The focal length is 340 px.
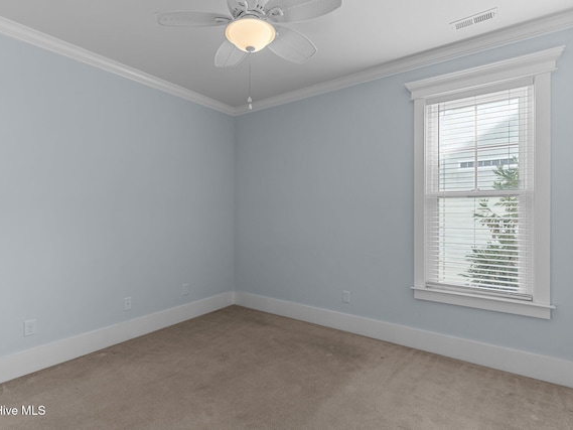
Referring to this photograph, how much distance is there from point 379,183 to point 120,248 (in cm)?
277

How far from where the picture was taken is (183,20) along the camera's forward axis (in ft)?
6.33

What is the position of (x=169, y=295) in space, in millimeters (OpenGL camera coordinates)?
(-1380, -950, -3926)

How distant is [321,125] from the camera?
3.96m

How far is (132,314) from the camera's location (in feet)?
11.6

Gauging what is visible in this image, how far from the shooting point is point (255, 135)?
458 cm

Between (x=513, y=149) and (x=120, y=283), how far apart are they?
385cm

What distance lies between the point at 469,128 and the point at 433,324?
72.1 inches

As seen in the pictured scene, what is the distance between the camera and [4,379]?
2556 mm

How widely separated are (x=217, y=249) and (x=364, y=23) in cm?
314

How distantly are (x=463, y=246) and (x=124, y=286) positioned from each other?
334cm

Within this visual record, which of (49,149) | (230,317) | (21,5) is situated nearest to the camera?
(21,5)

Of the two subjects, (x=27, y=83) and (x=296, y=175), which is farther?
(x=296, y=175)

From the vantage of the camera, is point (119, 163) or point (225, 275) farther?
point (225, 275)

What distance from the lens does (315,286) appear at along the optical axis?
404 centimetres

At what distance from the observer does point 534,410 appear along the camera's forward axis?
2319 mm

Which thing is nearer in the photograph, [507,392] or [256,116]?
[507,392]

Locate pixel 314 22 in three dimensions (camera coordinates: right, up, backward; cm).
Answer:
(22, 149, -262)

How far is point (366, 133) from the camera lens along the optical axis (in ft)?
11.9

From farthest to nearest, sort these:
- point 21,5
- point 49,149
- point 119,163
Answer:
point 119,163 > point 49,149 > point 21,5

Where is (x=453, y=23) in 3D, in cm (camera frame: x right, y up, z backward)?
(131, 150, -269)

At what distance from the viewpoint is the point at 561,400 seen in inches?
96.1

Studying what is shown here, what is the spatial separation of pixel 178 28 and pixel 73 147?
1.44 metres
